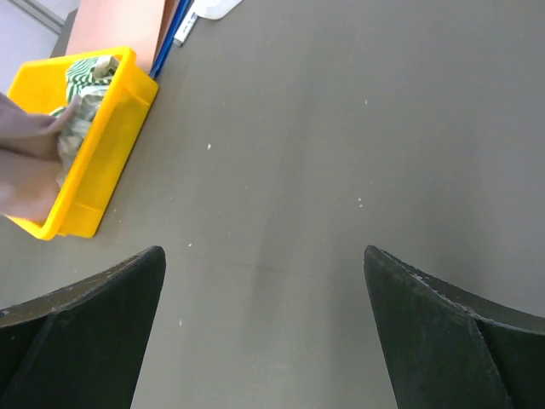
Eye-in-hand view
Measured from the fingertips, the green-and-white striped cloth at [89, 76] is 38.4 centimetres away.
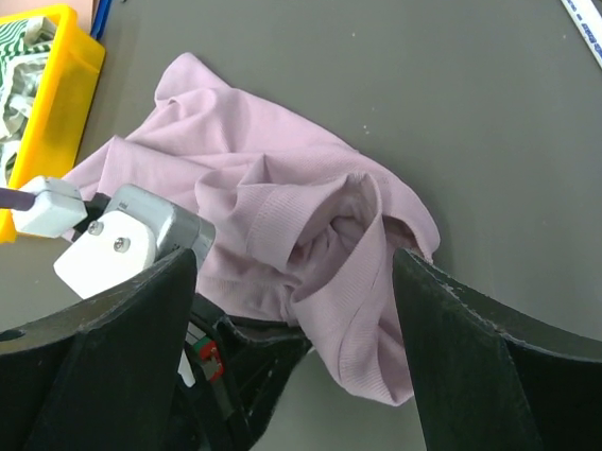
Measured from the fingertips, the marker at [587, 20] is 25.1 centimetres away.
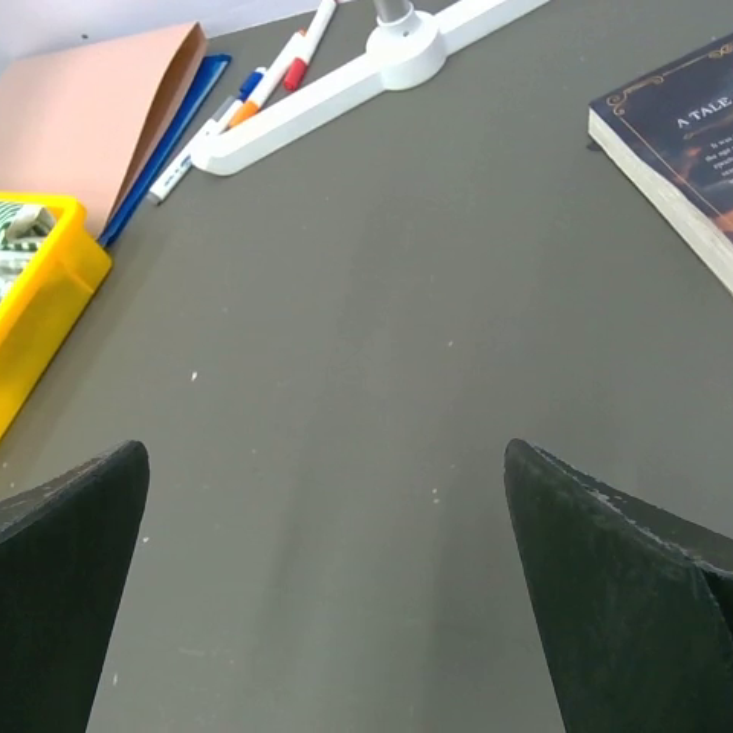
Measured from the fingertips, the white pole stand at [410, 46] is 39.5 centimetres away.
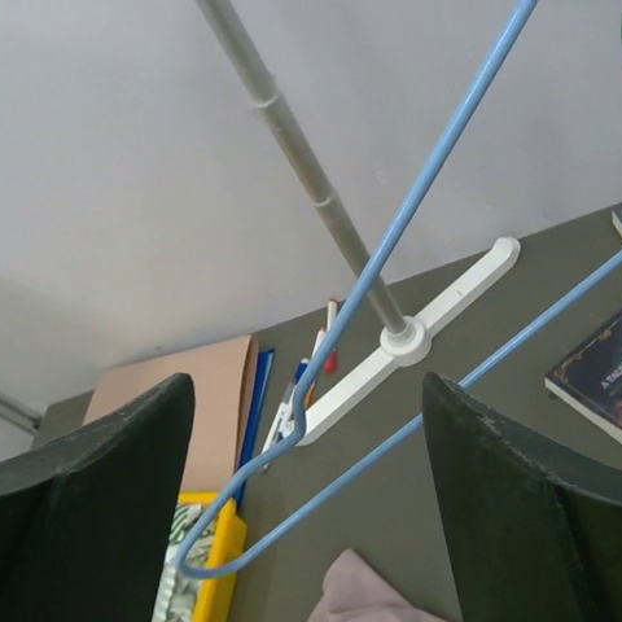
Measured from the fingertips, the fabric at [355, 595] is 39.5 centimetres away.
